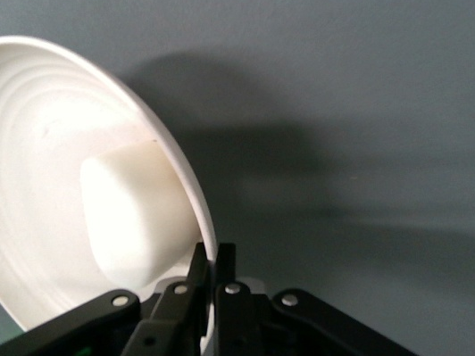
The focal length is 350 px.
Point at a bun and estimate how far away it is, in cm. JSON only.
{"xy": [134, 217], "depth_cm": 15.2}
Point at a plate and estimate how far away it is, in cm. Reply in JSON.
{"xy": [14, 145], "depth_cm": 20.5}
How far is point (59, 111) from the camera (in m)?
0.184
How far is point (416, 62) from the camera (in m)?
0.150
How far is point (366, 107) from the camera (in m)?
0.166
